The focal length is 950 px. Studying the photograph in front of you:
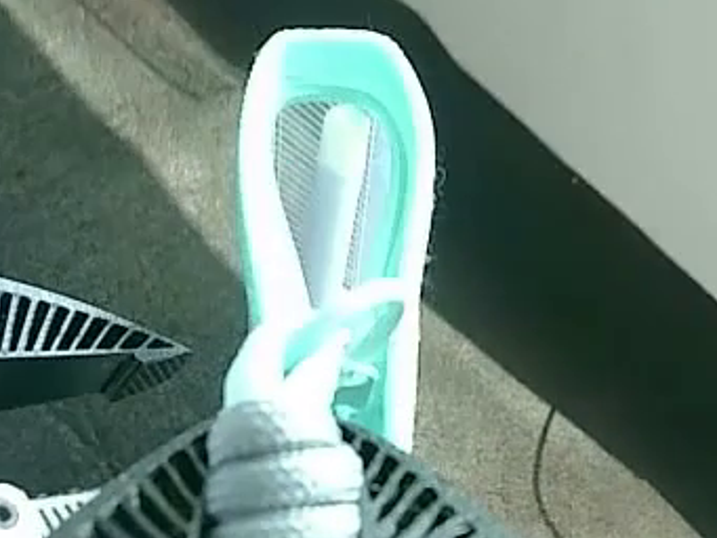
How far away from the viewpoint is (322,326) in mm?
132

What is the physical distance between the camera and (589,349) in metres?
0.52

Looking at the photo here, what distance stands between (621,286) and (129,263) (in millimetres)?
277

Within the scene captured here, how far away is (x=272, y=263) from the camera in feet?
0.43

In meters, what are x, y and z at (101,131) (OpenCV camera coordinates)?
(-0.137, -0.073, 0.505)

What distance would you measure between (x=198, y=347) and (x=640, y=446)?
23.0 cm

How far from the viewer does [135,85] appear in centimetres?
52.9

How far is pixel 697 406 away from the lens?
20.42 inches

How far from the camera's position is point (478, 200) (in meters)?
0.56

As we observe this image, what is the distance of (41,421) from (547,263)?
28.9 centimetres

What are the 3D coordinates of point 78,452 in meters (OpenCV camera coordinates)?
(-0.121, 0.079, 0.408)

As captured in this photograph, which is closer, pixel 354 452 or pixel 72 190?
pixel 354 452

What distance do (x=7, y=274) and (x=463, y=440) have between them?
9.10 inches

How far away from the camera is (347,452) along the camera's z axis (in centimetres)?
11.5

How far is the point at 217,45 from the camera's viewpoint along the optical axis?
56.5cm

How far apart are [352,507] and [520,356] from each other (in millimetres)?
404

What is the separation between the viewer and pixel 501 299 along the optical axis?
1.712 feet

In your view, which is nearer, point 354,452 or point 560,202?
point 354,452

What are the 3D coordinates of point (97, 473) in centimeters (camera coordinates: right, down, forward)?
(-11.2, 8.8, 40.6)

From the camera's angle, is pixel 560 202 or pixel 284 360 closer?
pixel 284 360

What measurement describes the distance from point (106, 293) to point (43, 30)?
17.4 cm
